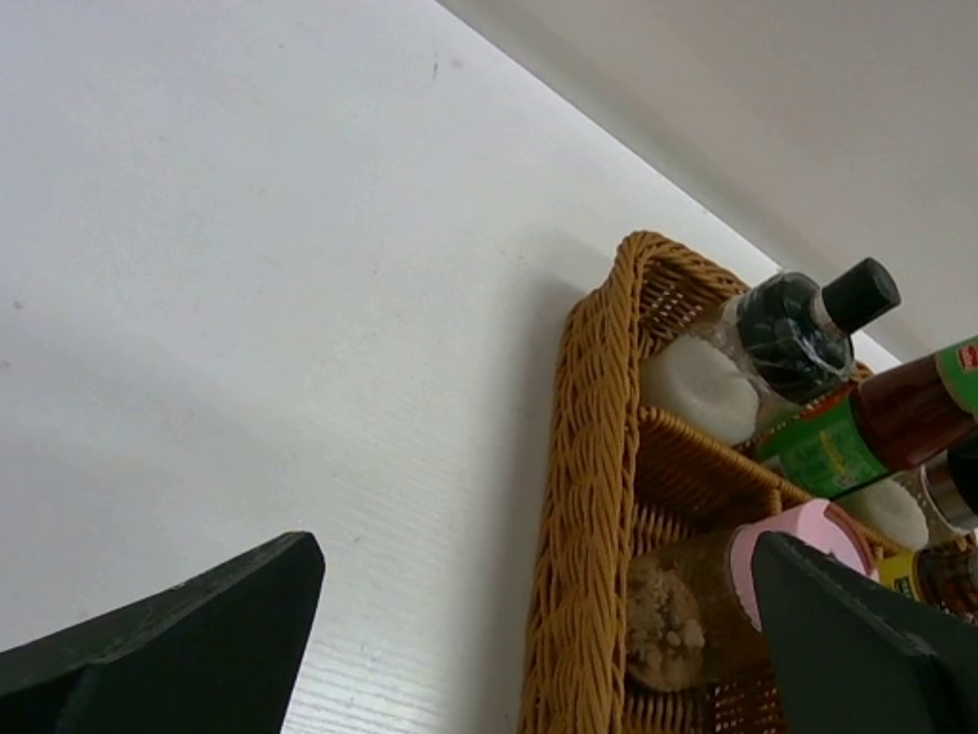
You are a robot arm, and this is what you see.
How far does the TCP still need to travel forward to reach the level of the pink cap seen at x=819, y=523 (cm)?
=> Estimated 7 centimeters.
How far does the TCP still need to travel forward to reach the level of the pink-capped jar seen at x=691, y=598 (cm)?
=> Estimated 7 centimeters.
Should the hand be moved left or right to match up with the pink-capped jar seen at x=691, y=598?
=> Going by the photo, right.
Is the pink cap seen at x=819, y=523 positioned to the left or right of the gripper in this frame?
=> Right, I think.
